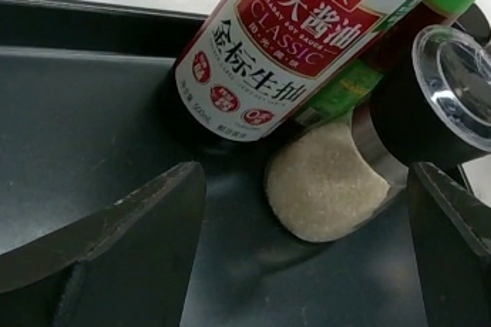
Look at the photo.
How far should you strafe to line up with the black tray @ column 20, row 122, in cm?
13.3 cm left, approximately.
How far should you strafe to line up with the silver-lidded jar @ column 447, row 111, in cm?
5.5 cm right, approximately.
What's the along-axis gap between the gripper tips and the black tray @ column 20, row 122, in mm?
75 mm ahead.
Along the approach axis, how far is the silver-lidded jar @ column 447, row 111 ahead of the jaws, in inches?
The silver-lidded jar @ column 447, row 111: 2.3 in.
